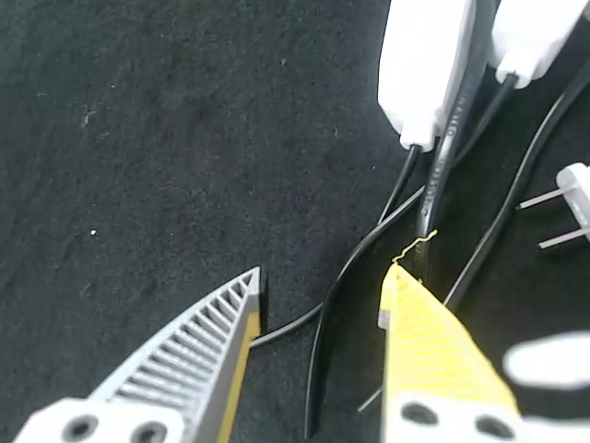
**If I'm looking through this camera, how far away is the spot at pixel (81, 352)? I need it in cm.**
Approximately 17.0cm.

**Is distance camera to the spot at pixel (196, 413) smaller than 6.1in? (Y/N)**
Y.

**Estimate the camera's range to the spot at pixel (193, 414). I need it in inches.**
Approximately 3.0in.

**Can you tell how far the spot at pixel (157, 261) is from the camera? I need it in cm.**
Approximately 16.6cm.

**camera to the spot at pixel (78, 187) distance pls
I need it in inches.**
Approximately 7.2in.

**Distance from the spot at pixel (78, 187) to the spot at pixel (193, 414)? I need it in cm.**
Approximately 13.7cm.

